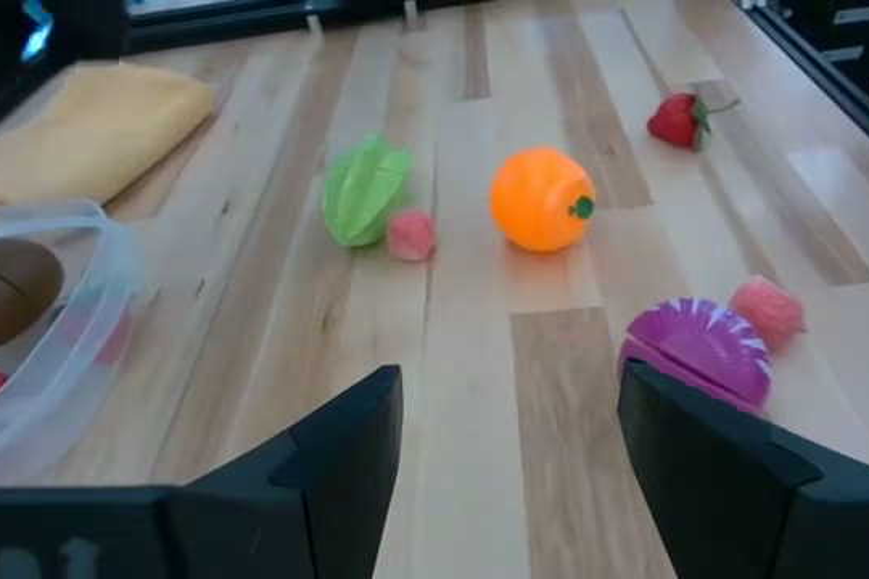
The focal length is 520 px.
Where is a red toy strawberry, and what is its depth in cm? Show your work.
Position in the image: (676, 123)
Opposite edges: (688, 147), (695, 96)
Apparent size = √((695 - 688)² + (147 - 96)²) = 51 px
True size ≈ 3.1 cm
Distance from the camera = focal length · true size / apparent size = 520 · 3.1 / 51 = 31.6 cm
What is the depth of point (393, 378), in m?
0.098
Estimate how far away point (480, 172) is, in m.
0.349
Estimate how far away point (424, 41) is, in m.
0.512
